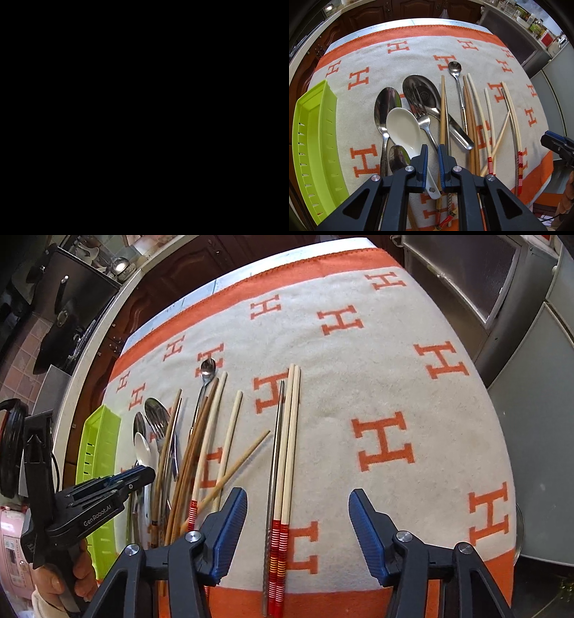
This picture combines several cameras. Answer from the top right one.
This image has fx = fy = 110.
Which is the more faraway one, the spot at pixel 405,100 or the white spoon at 403,128?
=> The spot at pixel 405,100
Please report the distance between the lens and the spot at pixel 357,137.
=> 13.4 cm
What is the depth value of the orange-and-white cloth at 413,53?
=> 19.0 cm
Any idea how far the fork at 417,105 is from the white spoon at 403,128?
=> 3.6 cm
Please tell me the depth of the fork at 417,105 as seen from the camera.
=> 14.5 cm
